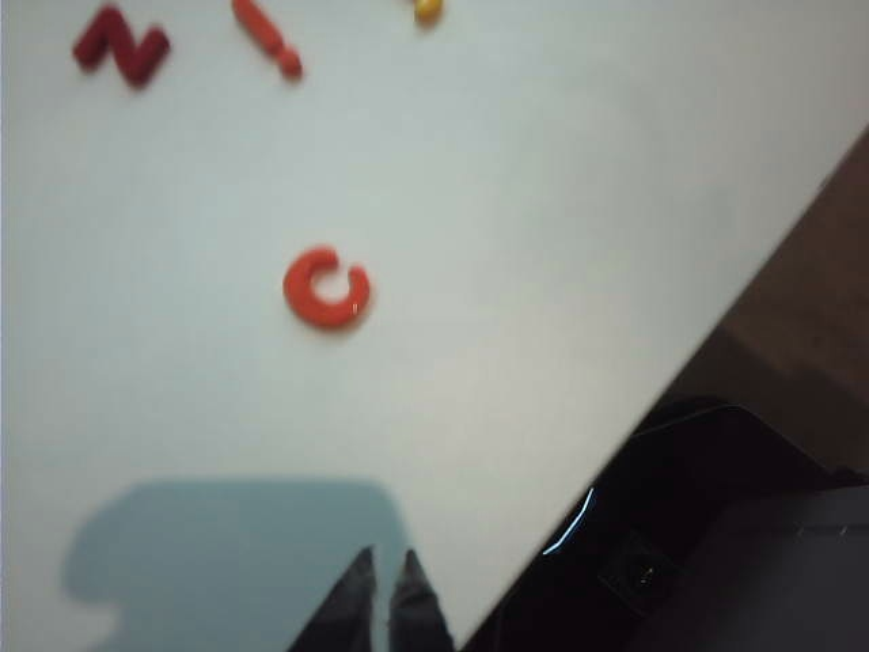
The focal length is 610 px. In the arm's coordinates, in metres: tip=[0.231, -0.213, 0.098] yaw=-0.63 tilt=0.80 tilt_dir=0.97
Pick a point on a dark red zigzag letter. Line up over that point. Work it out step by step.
Dark red zigzag letter: pixel (122, 46)
Where the gripper would land: (417, 549)
Gap right in the image ≈ -0.093 m
Gap up in the image ≈ 0.143 m
Image right, in the arm's axes = (cos(yaw), sin(yaw)) = (cos(-0.63), sin(-0.63)) = (0.808, -0.589)
Image up, in the arm's axes = (-sin(yaw), cos(yaw)) = (0.589, 0.808)
Move = gap right × image right + gap up × image up = -0.093 × (0.808, -0.589) + 0.143 × (0.589, 0.808) = (0.009, 0.170) m
Goal = tip + move = (0.231, -0.213) + (0.009, 0.170) = (0.240, -0.043) m
Length of the move = √(0.009² + 0.170²) = 0.170 m
Lined up before moving (within 0.02 m)? 0.170 ≥ 0.02, so no
